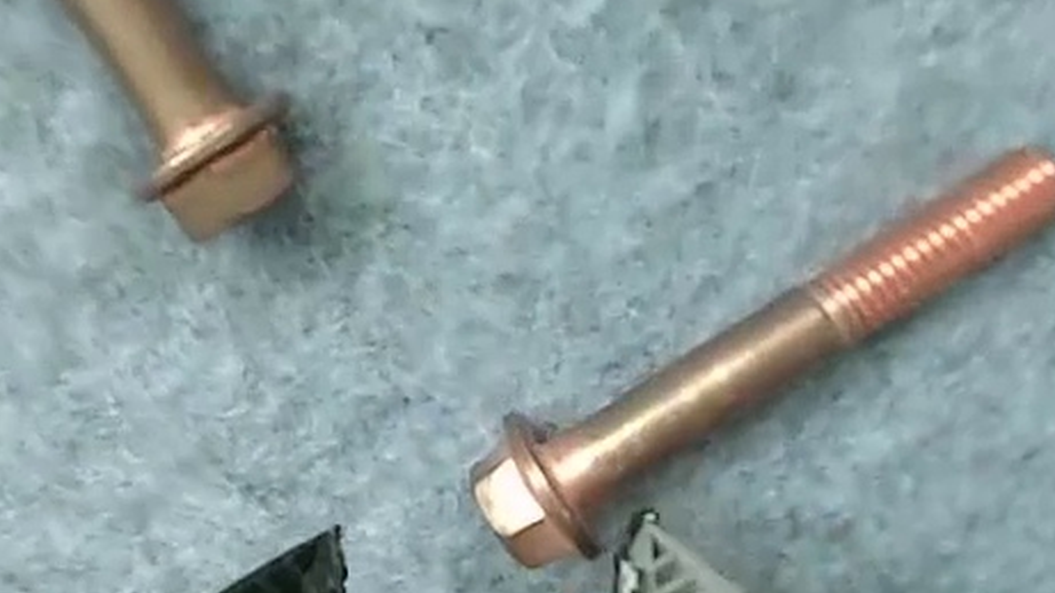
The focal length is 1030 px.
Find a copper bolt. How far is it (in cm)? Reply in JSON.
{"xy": [747, 362], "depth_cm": 12.2}
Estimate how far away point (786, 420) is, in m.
0.13
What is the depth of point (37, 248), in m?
0.13
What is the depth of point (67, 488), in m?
0.14
